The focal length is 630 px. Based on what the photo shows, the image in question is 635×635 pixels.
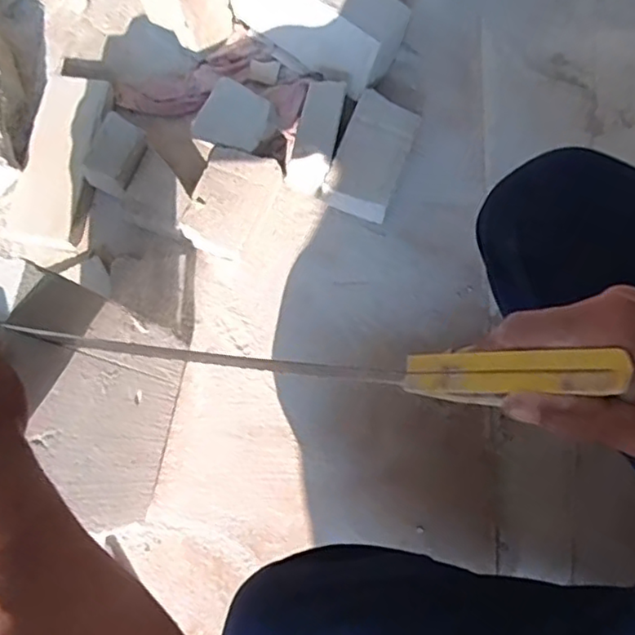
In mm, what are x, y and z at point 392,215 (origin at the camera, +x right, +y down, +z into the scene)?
(86, -115, 711)

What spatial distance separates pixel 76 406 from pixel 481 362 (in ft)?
1.091

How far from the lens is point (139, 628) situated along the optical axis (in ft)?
0.928

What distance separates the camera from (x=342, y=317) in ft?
2.277

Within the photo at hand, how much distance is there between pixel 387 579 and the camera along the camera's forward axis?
43.8cm

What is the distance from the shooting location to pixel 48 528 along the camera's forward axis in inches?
12.51

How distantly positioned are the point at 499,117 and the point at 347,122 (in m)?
0.185

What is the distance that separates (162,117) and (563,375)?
1.923 ft

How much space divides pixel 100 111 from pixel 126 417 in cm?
36.6

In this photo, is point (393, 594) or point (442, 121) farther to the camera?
point (442, 121)

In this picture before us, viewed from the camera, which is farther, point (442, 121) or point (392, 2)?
point (442, 121)

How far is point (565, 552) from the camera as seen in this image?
0.656 metres

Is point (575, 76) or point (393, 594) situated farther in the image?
point (575, 76)

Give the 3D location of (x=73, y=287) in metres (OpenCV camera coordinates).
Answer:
(-0.186, -0.023, 0.476)

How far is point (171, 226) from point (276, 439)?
0.256 m

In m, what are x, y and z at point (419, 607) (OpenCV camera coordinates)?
(0.068, 0.194, 0.420)

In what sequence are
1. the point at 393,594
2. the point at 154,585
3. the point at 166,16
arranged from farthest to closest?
the point at 166,16
the point at 154,585
the point at 393,594

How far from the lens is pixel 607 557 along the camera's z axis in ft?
2.134

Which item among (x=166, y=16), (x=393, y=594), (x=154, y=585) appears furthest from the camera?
(x=166, y=16)

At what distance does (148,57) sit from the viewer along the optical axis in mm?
754

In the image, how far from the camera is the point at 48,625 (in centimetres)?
27.0

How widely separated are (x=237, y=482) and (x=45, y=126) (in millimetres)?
457

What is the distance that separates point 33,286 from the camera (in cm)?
43.6
